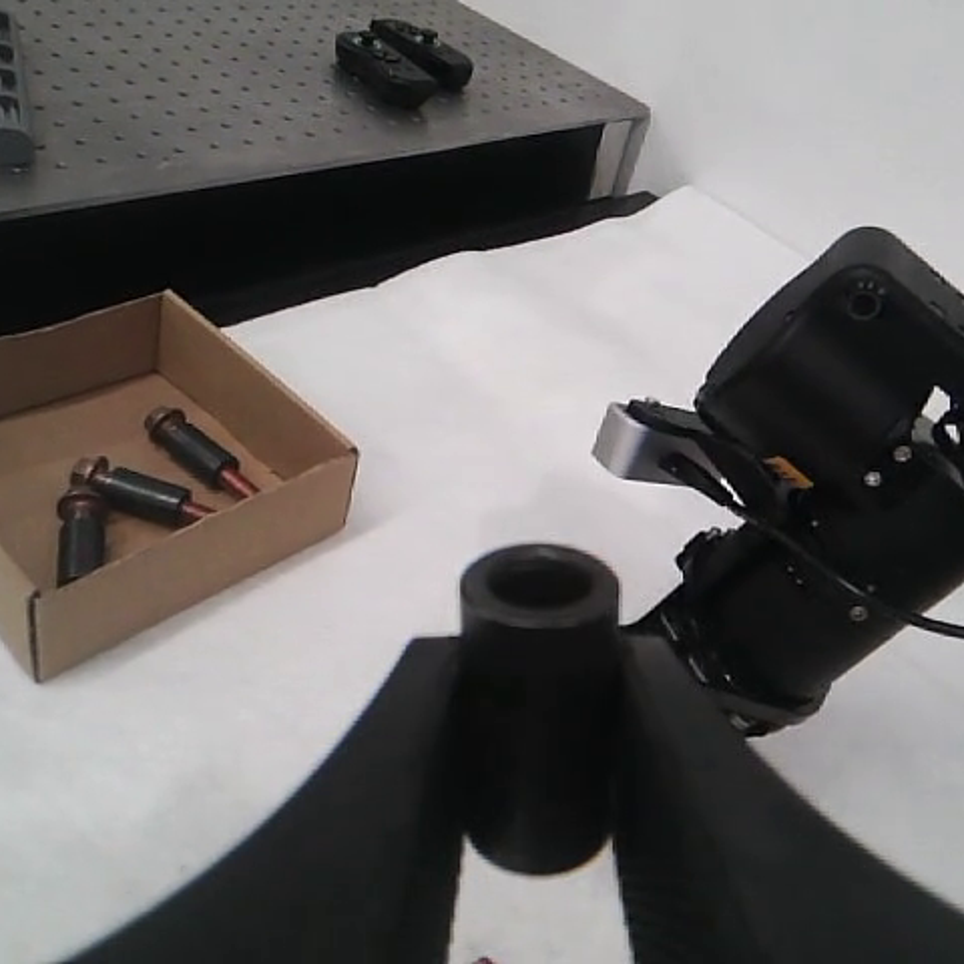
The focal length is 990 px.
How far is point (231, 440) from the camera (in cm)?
50.4
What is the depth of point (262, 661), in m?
0.409
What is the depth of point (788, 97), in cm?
81.3
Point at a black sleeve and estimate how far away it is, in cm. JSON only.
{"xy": [539, 724], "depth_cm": 10.4}
